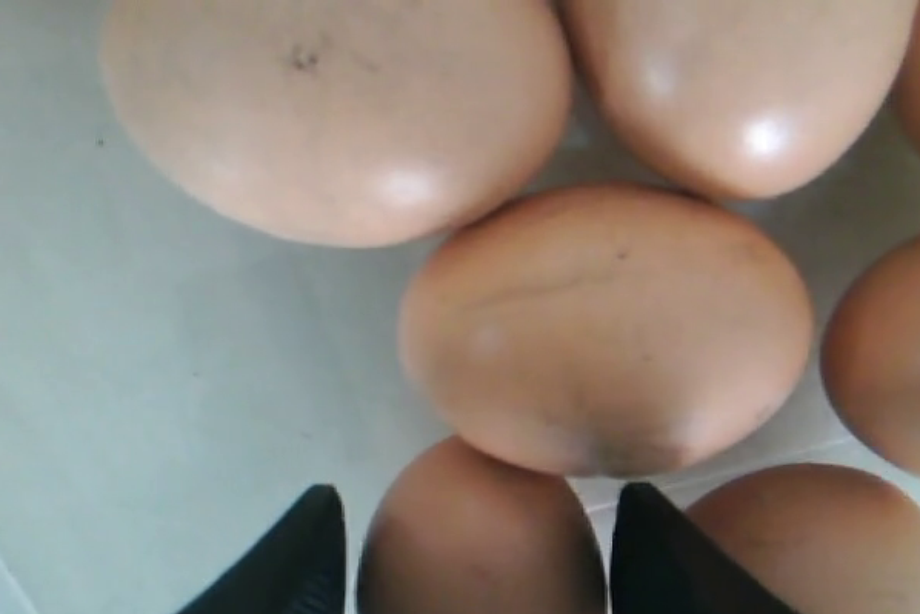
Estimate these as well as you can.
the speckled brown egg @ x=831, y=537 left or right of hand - Right
